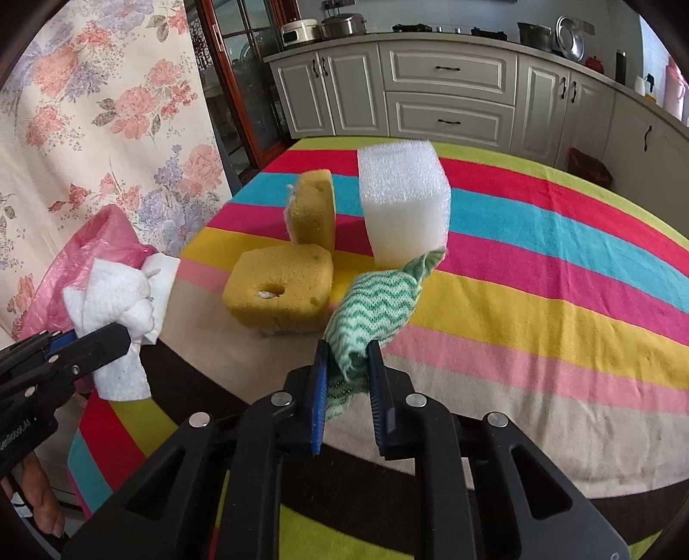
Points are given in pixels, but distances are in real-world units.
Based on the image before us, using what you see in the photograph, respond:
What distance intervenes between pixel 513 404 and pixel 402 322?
81mm

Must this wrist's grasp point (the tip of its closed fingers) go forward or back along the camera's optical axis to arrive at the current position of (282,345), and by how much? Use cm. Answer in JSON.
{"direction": "forward", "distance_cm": 3.6}

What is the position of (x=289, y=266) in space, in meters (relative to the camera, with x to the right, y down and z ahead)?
(-0.035, -0.011, 0.163)

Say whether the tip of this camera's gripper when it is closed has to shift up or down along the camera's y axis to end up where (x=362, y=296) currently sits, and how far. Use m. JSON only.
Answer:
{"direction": "up", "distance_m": 0.031}

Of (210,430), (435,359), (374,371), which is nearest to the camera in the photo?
(210,430)

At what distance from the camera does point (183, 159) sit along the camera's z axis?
1.460 ft

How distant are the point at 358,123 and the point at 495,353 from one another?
1726 mm

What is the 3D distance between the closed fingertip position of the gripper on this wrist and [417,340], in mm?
47

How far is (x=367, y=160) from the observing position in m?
0.157

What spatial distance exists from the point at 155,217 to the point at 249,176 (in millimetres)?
1445

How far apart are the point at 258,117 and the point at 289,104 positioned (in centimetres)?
30.4

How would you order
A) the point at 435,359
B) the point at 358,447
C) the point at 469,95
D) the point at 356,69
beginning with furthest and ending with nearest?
1. the point at 356,69
2. the point at 469,95
3. the point at 435,359
4. the point at 358,447

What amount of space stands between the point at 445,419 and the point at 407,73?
1.596 m

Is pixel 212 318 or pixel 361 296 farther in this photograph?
pixel 212 318

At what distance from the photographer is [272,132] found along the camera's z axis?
1826 mm

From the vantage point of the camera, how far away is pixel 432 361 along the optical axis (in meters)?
0.141

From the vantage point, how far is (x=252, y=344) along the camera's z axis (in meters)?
0.169

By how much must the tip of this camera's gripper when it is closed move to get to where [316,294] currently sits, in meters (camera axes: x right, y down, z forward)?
(-0.017, -0.031, 0.019)

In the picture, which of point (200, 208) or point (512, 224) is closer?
point (512, 224)

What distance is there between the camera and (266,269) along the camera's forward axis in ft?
0.540

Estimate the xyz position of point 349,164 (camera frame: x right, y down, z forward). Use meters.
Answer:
(0.005, -0.143, 0.294)

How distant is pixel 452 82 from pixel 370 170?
143.8 centimetres

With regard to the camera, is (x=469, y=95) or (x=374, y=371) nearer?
(x=374, y=371)

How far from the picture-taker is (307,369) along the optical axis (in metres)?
0.097

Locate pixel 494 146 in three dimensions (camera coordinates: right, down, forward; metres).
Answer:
(0.854, -0.790, 1.199)

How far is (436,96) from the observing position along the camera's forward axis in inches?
44.53

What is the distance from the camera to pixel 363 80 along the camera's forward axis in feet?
3.985
